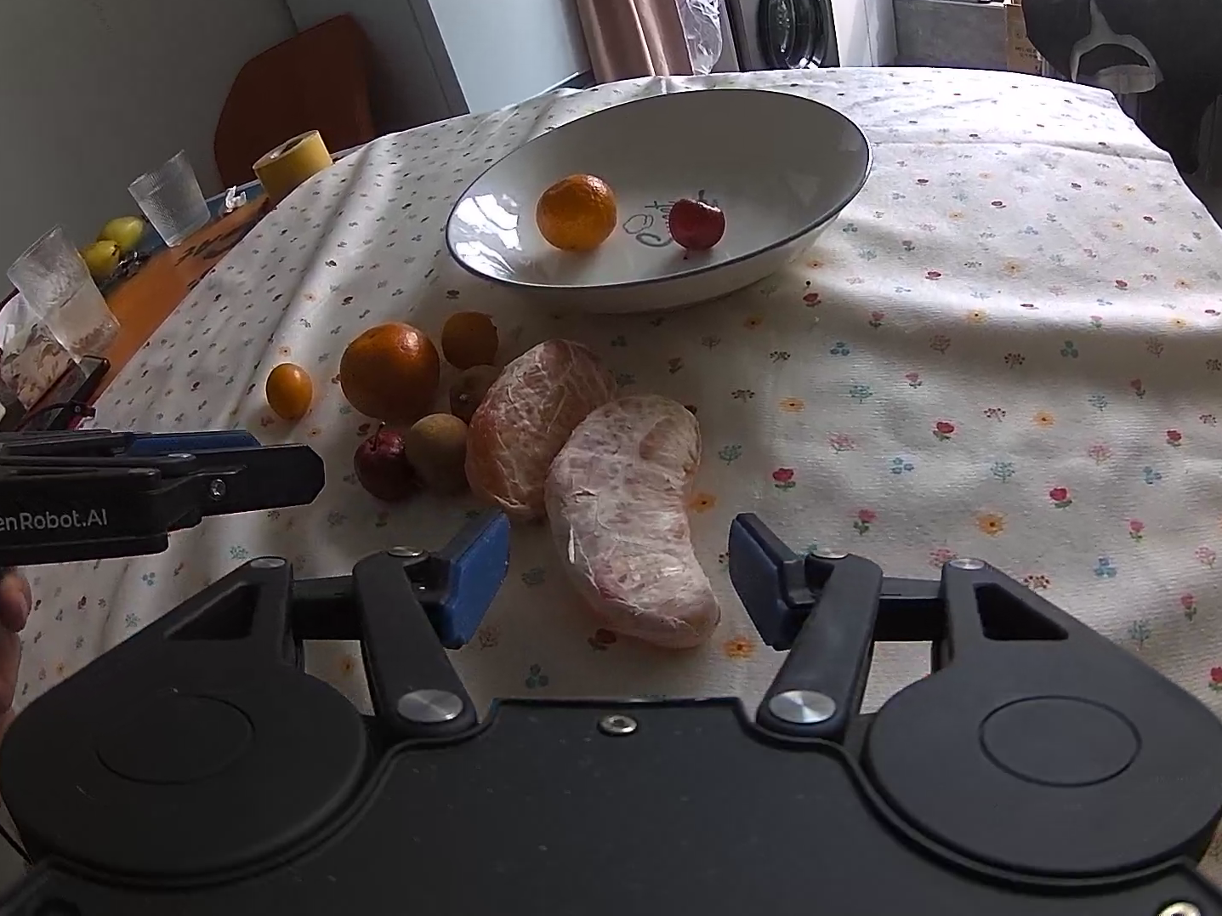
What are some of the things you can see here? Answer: Fruit, a dish, clear cups, a tape roll, robot grippers
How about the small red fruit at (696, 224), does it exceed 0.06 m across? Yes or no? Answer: no
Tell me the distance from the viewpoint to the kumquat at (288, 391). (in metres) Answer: Close to 0.27 m.
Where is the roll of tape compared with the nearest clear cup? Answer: The roll of tape is to the right of the nearest clear cup.
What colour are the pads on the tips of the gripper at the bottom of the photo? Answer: The pads on the gripper tips are blue.
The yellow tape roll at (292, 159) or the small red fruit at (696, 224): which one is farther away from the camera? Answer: the yellow tape roll
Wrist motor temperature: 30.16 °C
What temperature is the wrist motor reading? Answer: 30.16 °C
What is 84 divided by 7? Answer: It is 12
